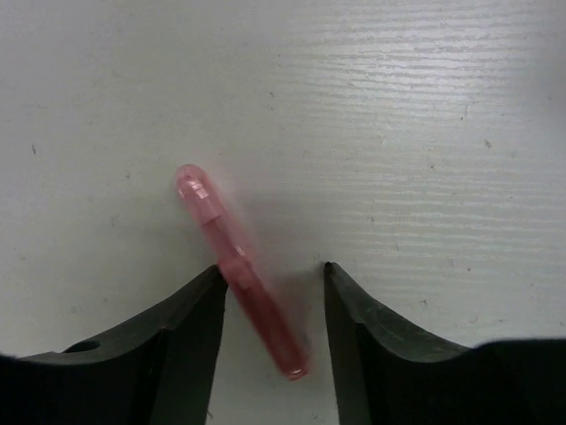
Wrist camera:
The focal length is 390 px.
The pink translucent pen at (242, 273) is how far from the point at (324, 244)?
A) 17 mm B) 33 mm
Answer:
B
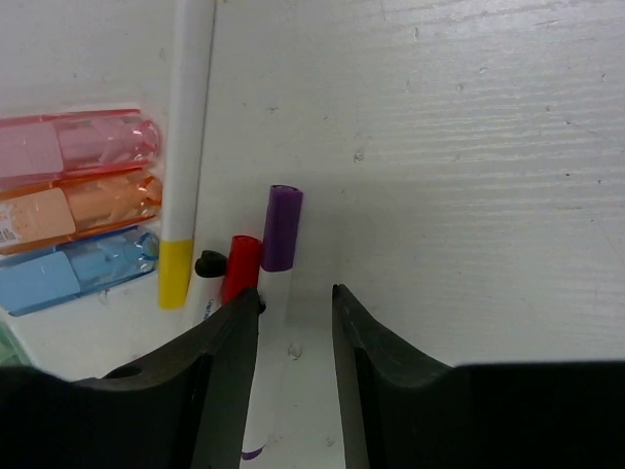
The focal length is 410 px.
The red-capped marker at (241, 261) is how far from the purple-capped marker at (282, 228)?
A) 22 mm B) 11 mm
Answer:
A
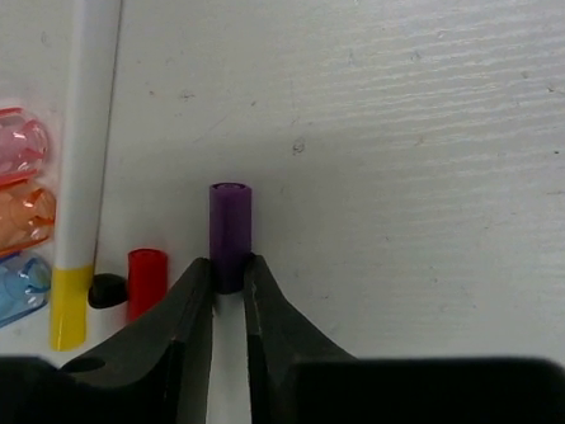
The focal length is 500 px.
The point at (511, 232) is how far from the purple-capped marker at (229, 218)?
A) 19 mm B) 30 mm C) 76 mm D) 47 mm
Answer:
C
